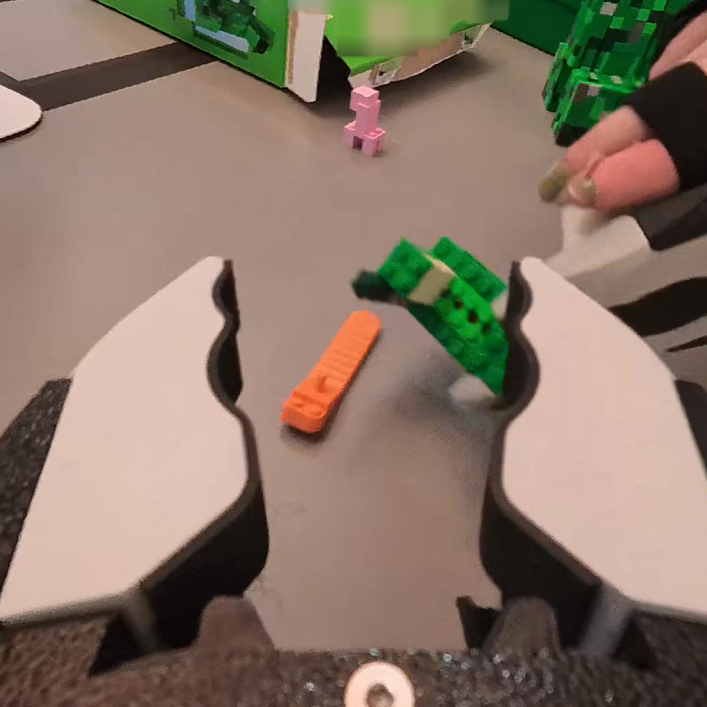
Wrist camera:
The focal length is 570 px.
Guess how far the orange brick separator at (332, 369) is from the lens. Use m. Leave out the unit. 0.24
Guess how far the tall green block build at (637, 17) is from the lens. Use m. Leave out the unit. 0.38
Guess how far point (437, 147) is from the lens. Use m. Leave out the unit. 0.40
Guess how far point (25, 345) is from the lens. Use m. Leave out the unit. 0.24
